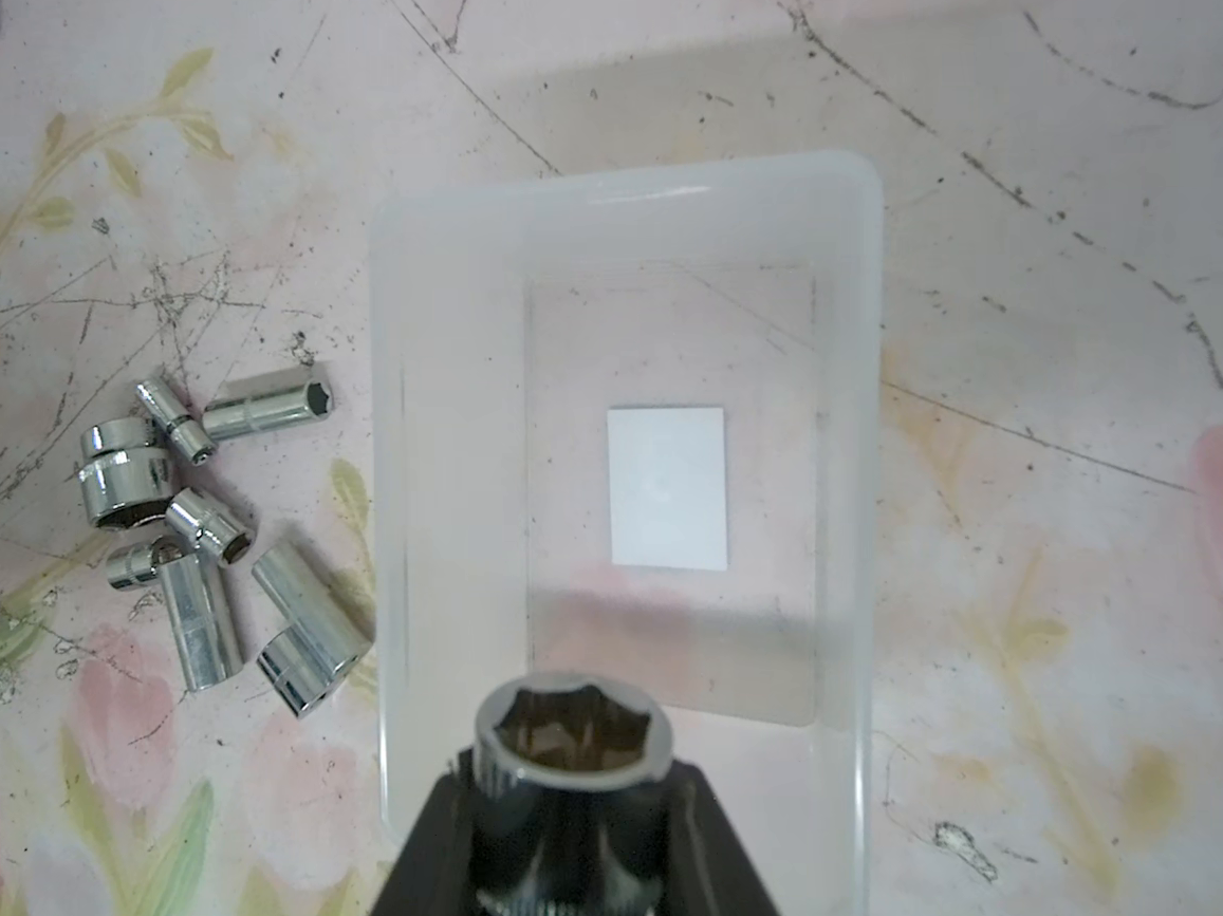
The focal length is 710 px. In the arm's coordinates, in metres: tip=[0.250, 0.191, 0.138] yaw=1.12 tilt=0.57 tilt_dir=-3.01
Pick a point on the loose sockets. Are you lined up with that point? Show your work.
Loose sockets: at (119, 484)
Where the gripper would land: (564, 806)
Error right in the image ≈ -0.206 m
Error up in the image ≈ 0.022 m
Image right, in the arm's axes = (cos(yaw), sin(yaw)) = (cos(1.12), sin(1.12)) = (0.436, 0.900)
Image up, in the arm's axes = (-sin(yaw), cos(yaw)) = (-0.900, 0.436)
Move = error right * image right + error up * image up = -0.206 * (0.436, 0.900) + 0.022 * (-0.900, 0.436) = (-0.110, -0.176) m
New position = tip + move = (0.250, 0.191) + (-0.110, -0.176) = (0.140, 0.015) m
Distance to move = sqrt((-0.110)^2 + (-0.176)^2) = 0.208 m
Lined up (within 0.02 m)? 0.208 >= 0.02, so no
